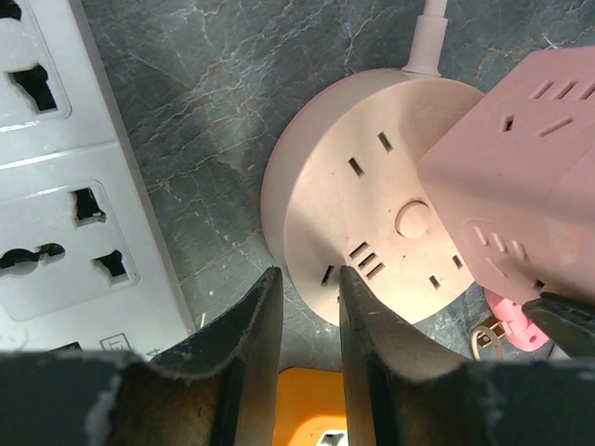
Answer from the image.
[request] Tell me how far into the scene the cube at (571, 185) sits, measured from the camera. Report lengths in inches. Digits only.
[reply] 3
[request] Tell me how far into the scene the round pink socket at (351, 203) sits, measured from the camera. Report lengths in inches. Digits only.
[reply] 5
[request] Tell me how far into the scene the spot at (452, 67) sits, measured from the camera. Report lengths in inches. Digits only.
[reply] 6
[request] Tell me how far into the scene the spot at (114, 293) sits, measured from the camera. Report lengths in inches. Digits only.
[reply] 5
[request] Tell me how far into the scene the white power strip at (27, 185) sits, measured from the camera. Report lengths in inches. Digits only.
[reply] 4
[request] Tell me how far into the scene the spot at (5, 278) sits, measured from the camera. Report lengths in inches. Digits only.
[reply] 4
